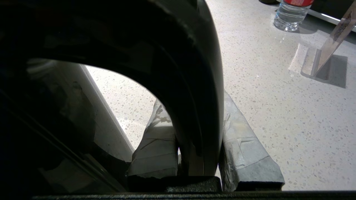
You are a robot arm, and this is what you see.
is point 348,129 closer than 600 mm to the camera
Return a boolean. True
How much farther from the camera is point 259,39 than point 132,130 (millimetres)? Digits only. 150
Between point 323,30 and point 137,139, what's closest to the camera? point 137,139
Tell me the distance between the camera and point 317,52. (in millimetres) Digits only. 377
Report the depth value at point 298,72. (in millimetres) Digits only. 339
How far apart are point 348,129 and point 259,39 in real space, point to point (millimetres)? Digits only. 243
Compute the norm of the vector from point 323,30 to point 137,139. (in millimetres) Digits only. 502
